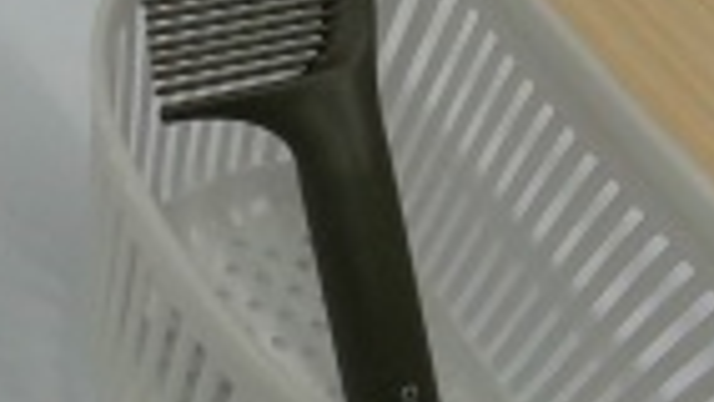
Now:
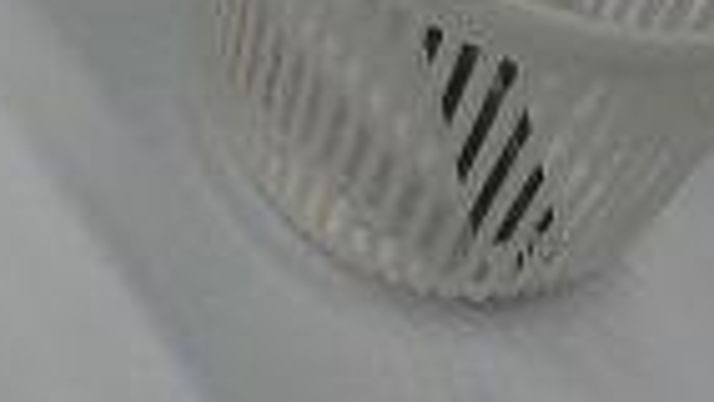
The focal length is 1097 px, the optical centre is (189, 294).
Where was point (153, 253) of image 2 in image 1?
out of view
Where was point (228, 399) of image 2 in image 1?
out of view
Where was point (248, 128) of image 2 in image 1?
out of view
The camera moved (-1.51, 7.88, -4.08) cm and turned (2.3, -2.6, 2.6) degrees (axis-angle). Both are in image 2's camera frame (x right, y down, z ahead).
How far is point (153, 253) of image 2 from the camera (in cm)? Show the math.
In image 1: out of view, so can't triangulate
Depth by eye ≈ 26.6 cm
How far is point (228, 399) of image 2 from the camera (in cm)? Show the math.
In image 1: out of view, so can't triangulate
Depth by eye ≈ 24.4 cm
